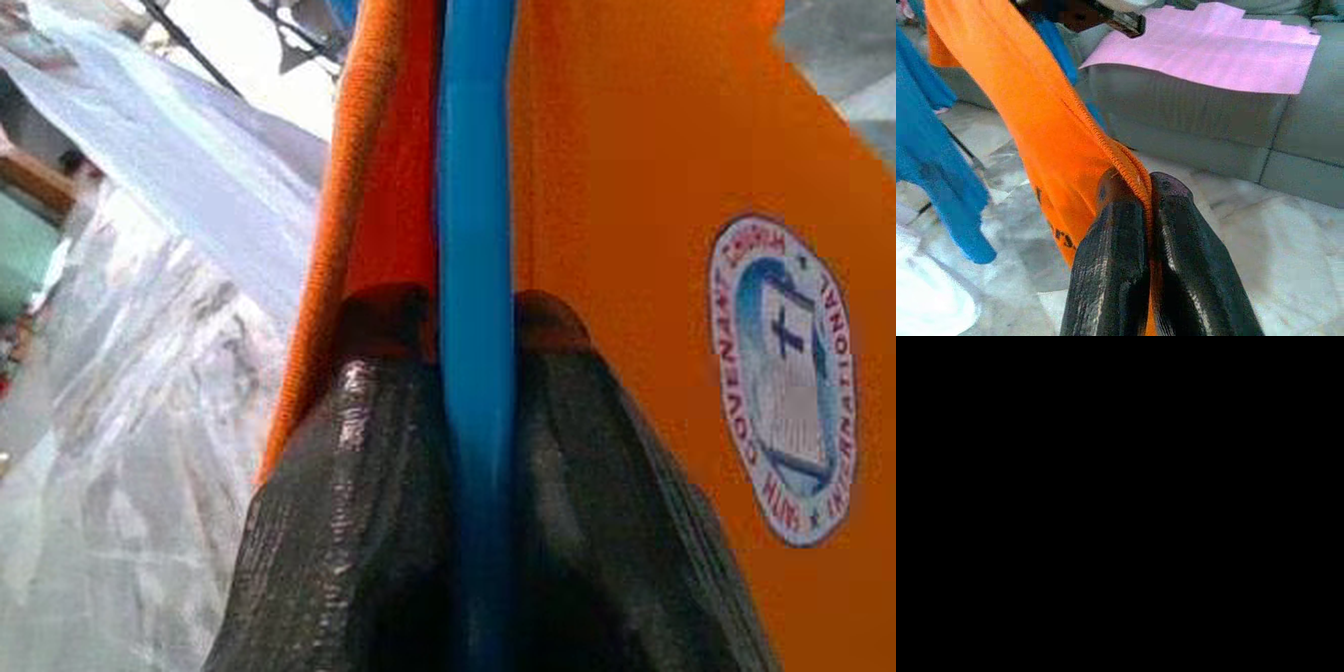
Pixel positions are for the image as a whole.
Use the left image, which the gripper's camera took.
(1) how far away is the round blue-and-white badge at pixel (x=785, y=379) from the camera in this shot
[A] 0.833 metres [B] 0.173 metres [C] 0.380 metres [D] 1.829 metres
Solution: B
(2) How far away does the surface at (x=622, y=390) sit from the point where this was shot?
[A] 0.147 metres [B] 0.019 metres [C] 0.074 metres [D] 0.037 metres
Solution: C
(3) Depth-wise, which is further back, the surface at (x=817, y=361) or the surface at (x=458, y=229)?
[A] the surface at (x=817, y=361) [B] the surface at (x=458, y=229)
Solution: A
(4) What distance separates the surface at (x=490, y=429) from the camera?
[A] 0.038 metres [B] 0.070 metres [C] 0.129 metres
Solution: B
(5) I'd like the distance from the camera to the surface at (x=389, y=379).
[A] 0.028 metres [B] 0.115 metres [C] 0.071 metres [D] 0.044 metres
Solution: C
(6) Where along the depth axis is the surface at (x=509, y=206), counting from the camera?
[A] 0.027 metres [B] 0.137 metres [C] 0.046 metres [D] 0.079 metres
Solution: D
